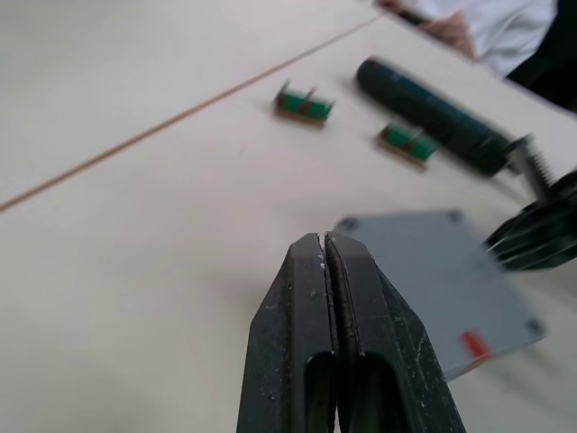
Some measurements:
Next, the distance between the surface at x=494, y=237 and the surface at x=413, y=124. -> ~0.175 m
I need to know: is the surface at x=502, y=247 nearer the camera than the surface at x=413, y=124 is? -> yes
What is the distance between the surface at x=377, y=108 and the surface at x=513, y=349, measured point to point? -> ~0.267 m
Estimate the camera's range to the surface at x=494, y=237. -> ~0.204 m
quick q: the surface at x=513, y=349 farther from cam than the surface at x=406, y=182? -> no
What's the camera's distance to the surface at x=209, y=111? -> ~0.267 m
